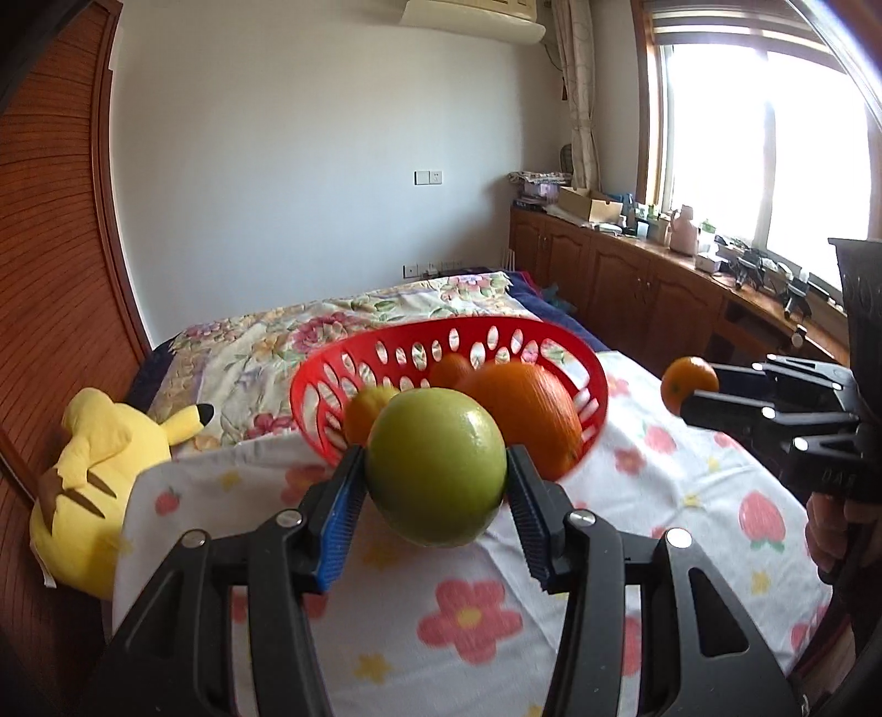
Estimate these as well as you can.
gripper opening for the green fruit at (436,451): 4.4 cm
measured depth of the green fruit at (436,451): 9.6 cm
measured distance the red perforated basket at (399,354) to the green fruit at (436,451): 26.6 cm
closer to camera (the red perforated basket at (399,354) vs the small orange at (690,374)): the small orange
